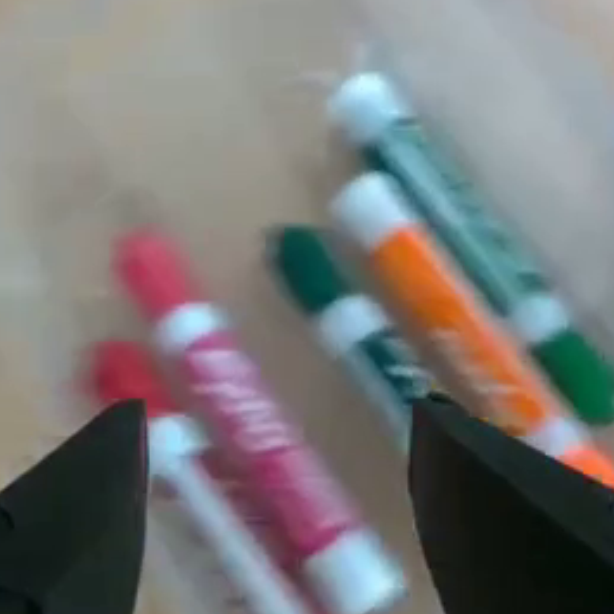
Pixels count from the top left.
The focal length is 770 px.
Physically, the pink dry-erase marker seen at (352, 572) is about 12.1 cm in length.
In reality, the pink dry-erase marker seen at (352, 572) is 1.9 cm wide.
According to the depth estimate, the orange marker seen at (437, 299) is 20.8 cm from the camera.
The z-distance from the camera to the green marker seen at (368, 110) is 24.2 cm.
